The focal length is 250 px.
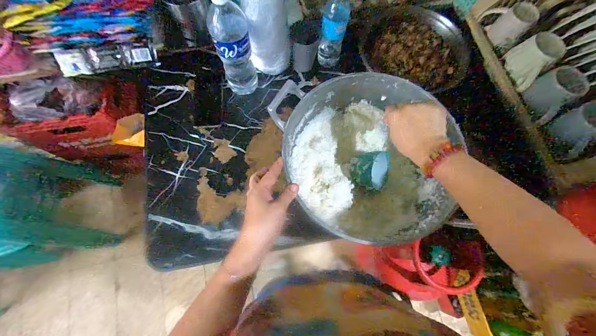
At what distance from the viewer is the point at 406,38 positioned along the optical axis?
66.6 cm

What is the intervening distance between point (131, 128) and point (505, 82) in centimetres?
108.0

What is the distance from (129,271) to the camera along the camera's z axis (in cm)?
109.2

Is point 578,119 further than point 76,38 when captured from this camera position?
No

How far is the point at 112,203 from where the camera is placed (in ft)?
3.843

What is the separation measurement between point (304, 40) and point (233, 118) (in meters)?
0.269

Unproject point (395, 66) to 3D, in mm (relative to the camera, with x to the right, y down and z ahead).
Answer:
(248, -256, 644)

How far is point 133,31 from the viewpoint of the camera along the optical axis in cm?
58.9

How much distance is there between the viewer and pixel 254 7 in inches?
19.49

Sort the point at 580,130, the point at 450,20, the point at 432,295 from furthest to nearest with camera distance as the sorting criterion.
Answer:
the point at 432,295, the point at 450,20, the point at 580,130

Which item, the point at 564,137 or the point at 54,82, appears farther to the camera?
the point at 54,82

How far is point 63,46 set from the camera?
0.565 metres

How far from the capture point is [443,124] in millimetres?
388

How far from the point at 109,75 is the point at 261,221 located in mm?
587

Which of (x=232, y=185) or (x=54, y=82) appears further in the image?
(x=54, y=82)

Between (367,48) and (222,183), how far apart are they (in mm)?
496

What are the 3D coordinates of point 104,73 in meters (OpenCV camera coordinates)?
(-0.485, -0.237, 0.637)

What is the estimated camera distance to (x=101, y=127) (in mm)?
824

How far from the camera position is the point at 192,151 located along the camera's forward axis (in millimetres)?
629

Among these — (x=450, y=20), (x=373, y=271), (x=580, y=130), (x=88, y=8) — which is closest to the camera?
(x=580, y=130)

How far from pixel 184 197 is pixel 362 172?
0.412 meters

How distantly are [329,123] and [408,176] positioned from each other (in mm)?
210

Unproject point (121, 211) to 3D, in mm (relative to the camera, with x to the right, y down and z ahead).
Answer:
(-824, 201, 1184)
